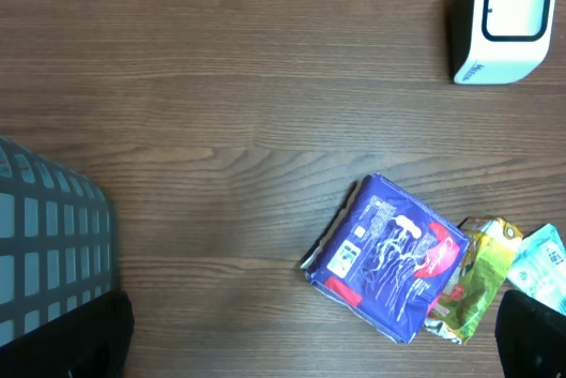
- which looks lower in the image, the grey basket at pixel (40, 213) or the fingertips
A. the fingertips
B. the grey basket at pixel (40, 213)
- A
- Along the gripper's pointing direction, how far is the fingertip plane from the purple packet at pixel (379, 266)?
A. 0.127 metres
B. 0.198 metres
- B
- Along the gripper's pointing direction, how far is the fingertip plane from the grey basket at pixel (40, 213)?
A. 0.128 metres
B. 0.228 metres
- A
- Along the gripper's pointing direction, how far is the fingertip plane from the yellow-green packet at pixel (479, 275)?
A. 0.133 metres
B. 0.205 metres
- B
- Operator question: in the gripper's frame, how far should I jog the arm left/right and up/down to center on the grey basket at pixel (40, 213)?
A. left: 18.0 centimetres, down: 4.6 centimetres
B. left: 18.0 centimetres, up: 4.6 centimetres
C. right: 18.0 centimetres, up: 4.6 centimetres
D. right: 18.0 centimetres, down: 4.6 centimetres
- A
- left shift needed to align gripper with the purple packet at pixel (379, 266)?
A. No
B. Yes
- A
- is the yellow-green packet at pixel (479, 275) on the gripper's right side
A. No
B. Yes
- B
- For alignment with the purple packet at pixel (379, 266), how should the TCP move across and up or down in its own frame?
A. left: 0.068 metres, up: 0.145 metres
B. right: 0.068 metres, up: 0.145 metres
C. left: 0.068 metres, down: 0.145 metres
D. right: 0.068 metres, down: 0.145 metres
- D
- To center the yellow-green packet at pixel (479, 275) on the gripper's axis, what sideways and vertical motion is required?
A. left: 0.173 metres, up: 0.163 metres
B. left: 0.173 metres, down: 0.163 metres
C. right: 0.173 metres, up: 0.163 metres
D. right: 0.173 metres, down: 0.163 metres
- D
